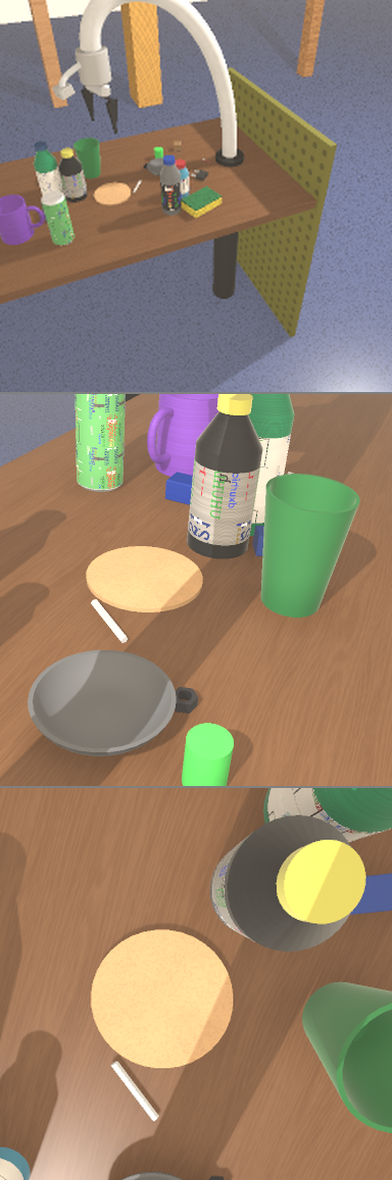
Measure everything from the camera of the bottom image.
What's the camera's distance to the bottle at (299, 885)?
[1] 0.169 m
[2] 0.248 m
[1]
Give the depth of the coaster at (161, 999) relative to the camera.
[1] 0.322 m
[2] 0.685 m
[1]
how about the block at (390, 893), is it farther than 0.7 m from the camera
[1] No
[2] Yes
[1]
